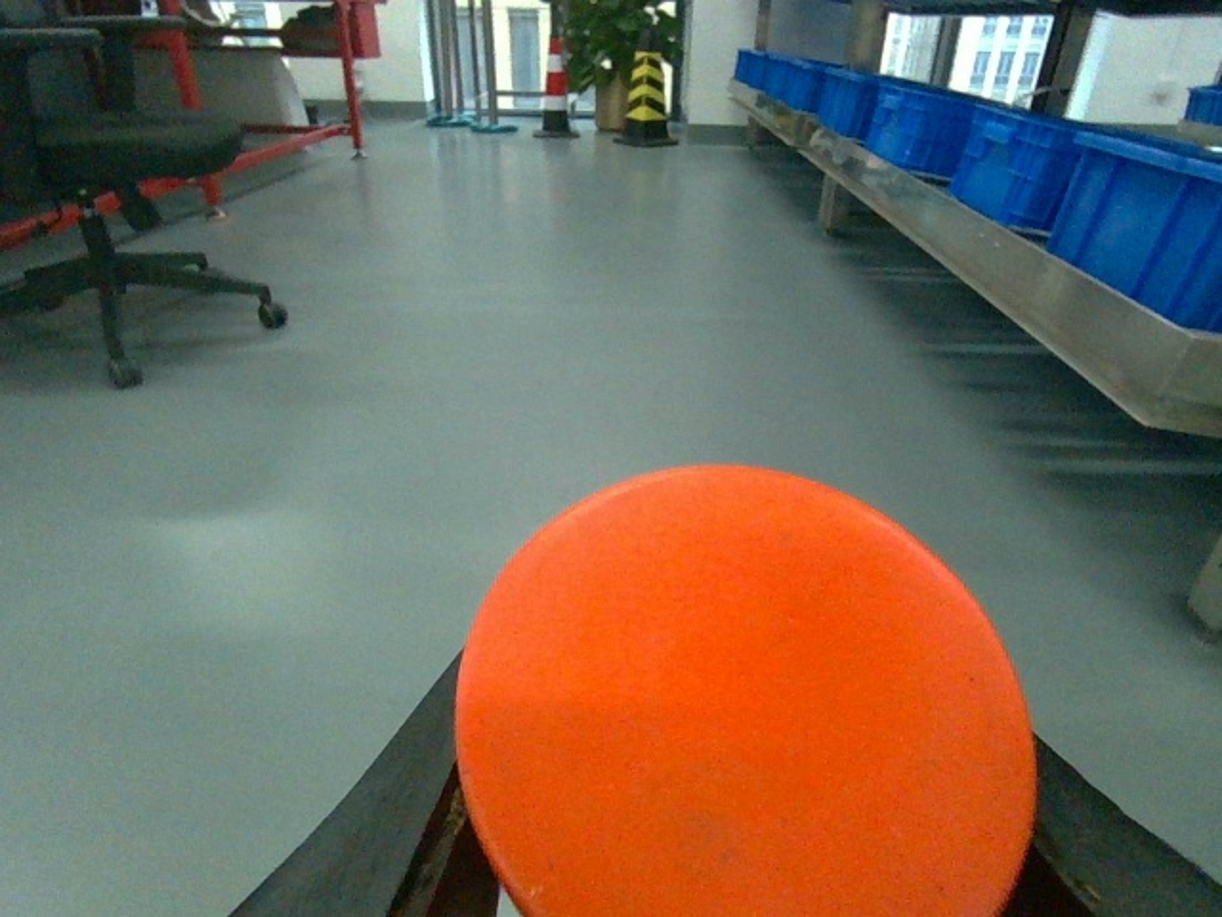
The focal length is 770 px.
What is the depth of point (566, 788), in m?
0.061
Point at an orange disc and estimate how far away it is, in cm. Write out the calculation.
Position in the image: (747, 696)
Opposite edges: (457, 691), (1022, 691)
Size in the image = 1022 − 457 = 565 px
Real size ≈ 4.7 cm
Distance = focal length × real size ÷ size in the image = 770 × 4.7 ÷ 565 = 6.4 cm
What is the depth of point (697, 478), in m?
0.067
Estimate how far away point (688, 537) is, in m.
0.065
